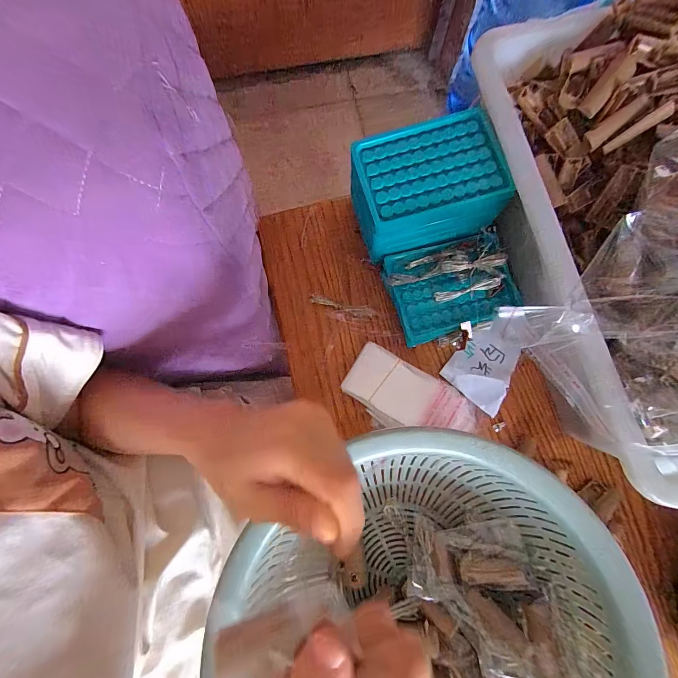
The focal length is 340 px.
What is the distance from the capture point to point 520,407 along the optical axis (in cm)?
35.9

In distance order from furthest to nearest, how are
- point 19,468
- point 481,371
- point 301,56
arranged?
point 301,56, point 481,371, point 19,468

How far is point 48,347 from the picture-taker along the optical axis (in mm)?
235

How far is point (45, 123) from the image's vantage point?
0.525 feet

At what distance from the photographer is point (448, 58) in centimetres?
99.1

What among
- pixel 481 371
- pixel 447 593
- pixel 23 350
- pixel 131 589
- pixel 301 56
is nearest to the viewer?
pixel 23 350

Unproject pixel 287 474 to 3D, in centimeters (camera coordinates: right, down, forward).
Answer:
(-2.4, 6.3, 15.6)

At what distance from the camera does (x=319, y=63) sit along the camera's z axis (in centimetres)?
101.8

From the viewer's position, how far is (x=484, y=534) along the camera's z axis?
0.298 metres

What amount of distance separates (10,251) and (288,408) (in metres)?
0.171

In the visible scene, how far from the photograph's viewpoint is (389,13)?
94.1cm

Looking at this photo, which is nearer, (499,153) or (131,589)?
(131,589)

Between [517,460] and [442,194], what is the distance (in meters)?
0.230

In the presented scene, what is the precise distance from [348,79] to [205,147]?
1.060 metres

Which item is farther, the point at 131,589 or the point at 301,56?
the point at 301,56

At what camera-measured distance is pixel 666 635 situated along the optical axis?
310mm

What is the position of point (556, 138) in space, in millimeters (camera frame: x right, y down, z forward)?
(191, -176, 298)

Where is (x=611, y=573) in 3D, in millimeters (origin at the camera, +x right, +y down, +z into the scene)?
(183, 158, 227)

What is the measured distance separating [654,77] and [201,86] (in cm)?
36.0

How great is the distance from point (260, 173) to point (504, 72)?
0.831 meters

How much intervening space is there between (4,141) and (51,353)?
13.7 cm

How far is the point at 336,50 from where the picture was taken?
1.024 m
